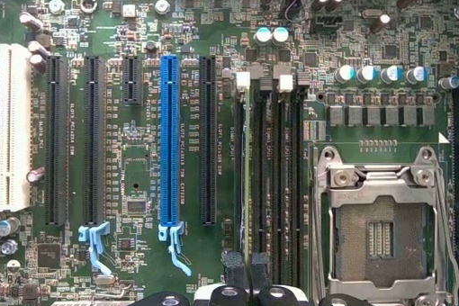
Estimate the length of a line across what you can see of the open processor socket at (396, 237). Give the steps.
Real size: about 6.9 cm
Endpoints: (328, 237), (449, 237)
Apparent size = 449 - 328 = 121 px
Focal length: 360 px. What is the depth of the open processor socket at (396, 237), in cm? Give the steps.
Depth = focal length * real size / apparent size = 360 * 6.9 / 121 = 20.5 cm
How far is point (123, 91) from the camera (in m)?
0.193
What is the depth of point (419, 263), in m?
0.199
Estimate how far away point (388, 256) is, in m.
0.198
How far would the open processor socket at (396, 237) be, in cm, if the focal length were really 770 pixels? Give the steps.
Depth = focal length * real size / apparent size = 770 * 6.9 / 121 = 43.9 cm
